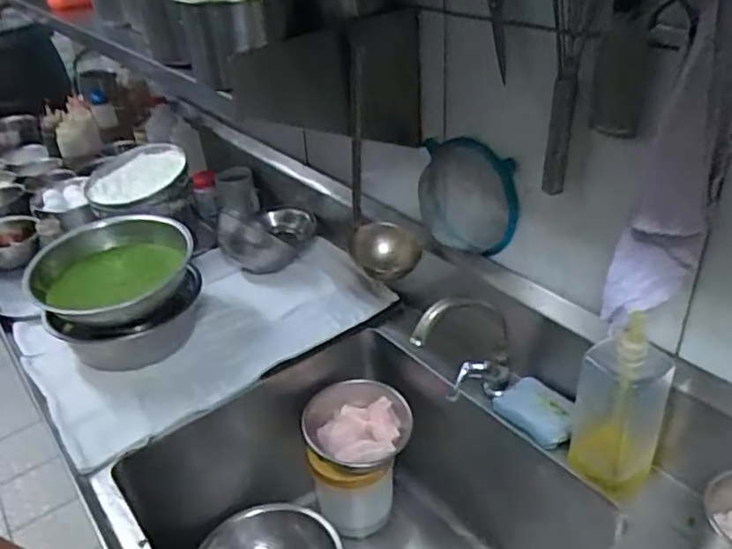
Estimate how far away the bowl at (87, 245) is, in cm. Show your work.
Edges: (23, 289), (193, 238)
True size ≈ 31.3 cm
Apparent size = sqrt((193 - 23)^2 + (289 - 238)^2) = 177 px
Focal length ≈ 640 px
Distance from the camera = focal length * true size / apparent size = 640 * 31.3 / 177 = 113.2 cm
